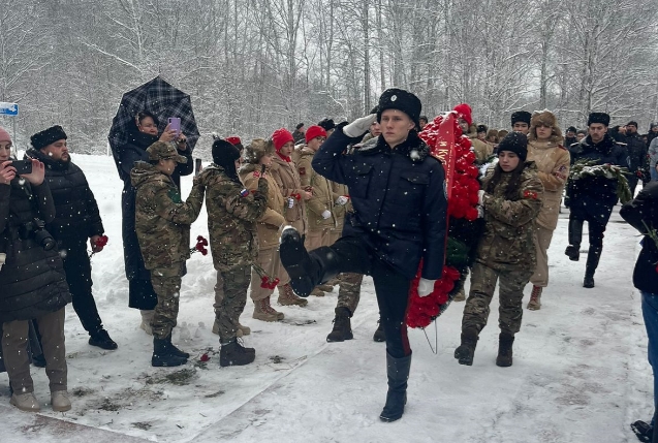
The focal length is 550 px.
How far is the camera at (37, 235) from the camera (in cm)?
418.0
